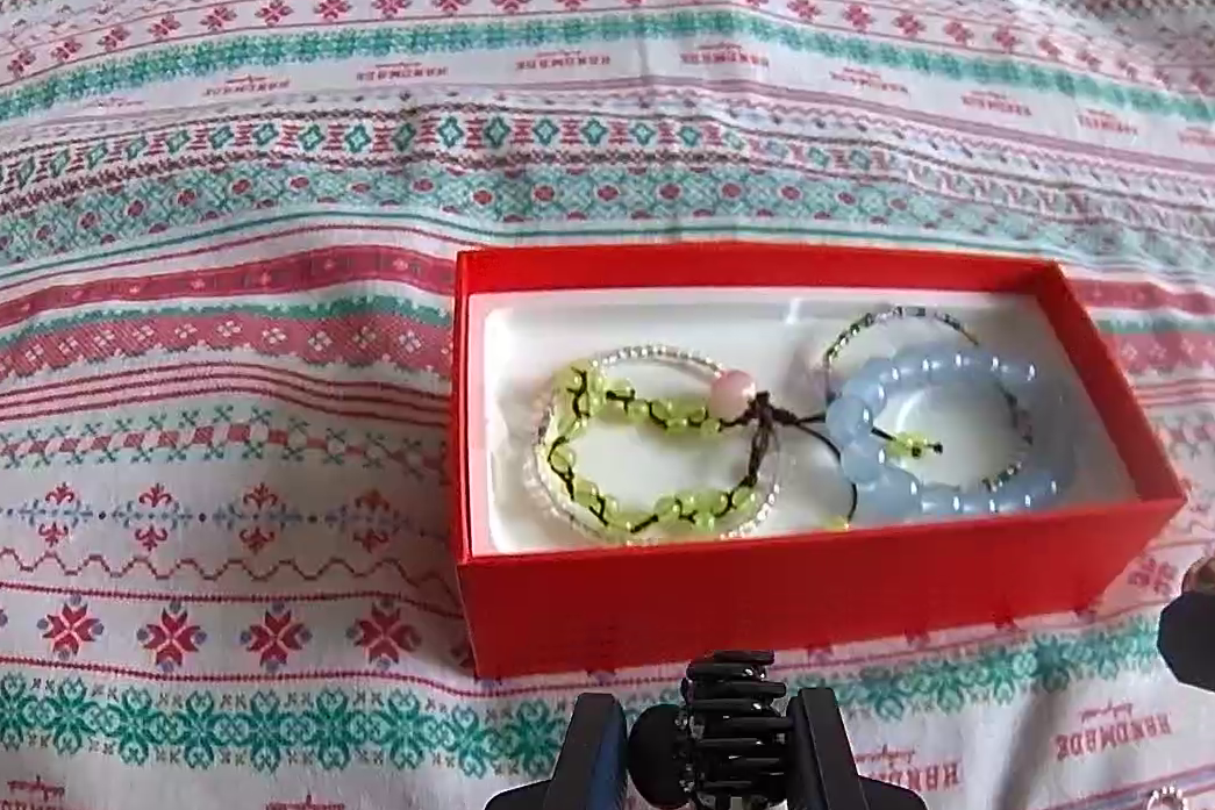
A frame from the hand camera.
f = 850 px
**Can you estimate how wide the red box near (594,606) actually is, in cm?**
11.0 cm

